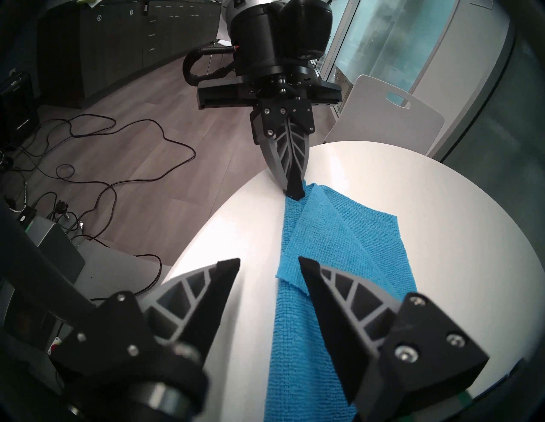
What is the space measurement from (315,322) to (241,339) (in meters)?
0.05

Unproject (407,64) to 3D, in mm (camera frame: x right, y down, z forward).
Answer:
(1093, -1121, 1407)

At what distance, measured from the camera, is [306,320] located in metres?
0.13

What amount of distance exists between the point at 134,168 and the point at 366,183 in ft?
4.34

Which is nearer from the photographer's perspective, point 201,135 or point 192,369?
point 192,369

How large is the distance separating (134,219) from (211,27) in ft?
13.37

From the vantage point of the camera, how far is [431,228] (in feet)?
0.81

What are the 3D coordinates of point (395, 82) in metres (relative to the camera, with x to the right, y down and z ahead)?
(1.053, -1.034, 1.553)

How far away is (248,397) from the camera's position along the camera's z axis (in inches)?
3.77

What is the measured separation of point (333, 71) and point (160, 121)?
3210 mm

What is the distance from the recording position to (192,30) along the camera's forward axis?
2.67m

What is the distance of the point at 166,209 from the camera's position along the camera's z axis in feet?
3.46

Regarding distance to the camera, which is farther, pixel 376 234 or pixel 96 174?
pixel 96 174

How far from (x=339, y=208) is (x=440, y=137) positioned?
111.4 cm

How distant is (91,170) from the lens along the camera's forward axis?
1.07m

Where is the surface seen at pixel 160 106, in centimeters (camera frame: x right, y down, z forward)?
(-97.1, -88.2, 172.7)

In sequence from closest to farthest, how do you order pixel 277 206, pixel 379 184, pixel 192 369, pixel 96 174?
pixel 192 369 → pixel 277 206 → pixel 379 184 → pixel 96 174

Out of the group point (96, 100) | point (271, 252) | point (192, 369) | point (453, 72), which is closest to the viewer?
point (192, 369)

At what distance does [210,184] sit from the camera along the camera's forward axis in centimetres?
126.4

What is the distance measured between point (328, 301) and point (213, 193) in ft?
3.94

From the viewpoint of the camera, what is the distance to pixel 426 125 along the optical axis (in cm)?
79.7

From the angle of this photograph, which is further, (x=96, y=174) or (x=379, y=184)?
(x=96, y=174)

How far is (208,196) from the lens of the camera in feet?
3.92
